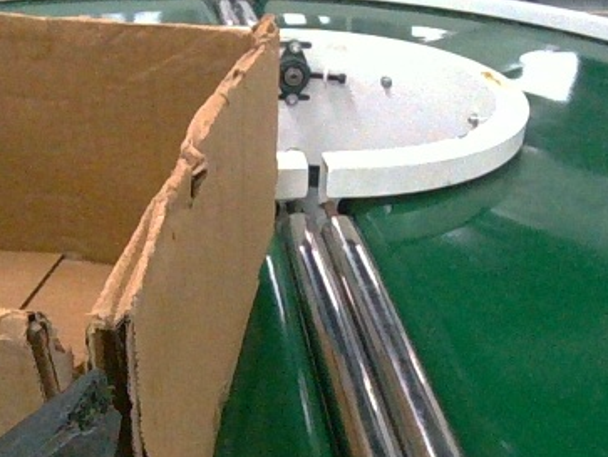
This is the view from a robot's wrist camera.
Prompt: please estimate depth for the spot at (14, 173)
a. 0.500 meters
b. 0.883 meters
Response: a

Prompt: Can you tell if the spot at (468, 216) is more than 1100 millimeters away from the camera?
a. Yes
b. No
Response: b

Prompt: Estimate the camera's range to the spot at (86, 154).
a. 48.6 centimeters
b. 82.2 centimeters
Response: a

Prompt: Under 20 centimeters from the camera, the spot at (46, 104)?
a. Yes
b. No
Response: b

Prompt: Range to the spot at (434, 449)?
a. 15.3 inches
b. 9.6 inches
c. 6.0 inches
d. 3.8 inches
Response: a

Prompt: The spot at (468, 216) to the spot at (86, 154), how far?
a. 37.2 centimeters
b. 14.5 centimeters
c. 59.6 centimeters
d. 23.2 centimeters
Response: a

